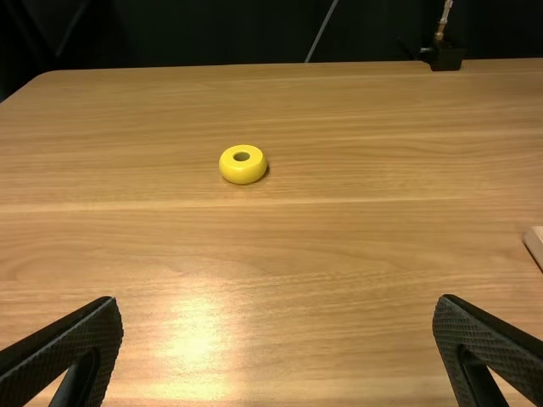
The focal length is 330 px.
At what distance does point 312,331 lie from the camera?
0.717 ft

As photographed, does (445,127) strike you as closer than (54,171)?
No

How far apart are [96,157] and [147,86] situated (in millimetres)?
189

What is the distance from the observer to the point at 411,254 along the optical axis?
0.264 meters

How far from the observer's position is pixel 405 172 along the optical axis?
0.341 meters

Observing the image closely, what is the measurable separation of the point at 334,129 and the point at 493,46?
0.412 meters

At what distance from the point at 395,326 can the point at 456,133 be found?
0.904ft

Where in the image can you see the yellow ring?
(242, 170)

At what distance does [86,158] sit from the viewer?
1.224 ft

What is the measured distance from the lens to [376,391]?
0.626 ft

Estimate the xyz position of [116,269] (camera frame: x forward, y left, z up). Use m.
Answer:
(0.260, 0.124, -0.053)

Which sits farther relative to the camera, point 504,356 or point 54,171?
point 54,171

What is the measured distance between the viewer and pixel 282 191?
12.76 inches

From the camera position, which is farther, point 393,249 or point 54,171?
point 54,171

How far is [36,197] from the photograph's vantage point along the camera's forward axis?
326mm

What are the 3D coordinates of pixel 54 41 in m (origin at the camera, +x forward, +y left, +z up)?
(0.573, 0.383, 0.281)

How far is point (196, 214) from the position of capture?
0.304 m

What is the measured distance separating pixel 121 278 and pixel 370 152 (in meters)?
0.277
